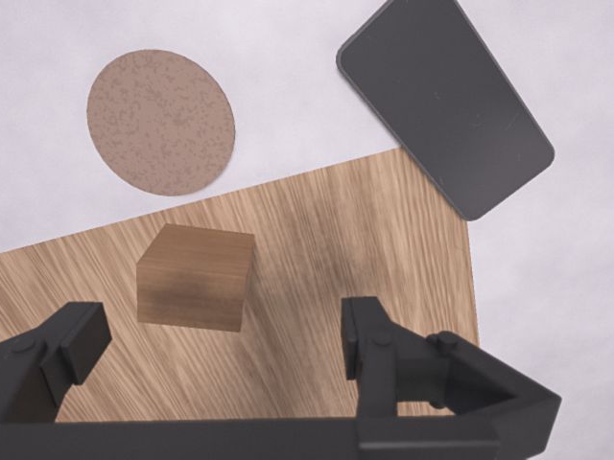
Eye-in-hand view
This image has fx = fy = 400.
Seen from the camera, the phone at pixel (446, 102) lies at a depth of 24 cm.
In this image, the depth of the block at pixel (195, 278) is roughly 23 cm.
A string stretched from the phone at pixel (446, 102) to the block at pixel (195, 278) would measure 18 cm.
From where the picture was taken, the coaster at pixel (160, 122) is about 25 cm away.
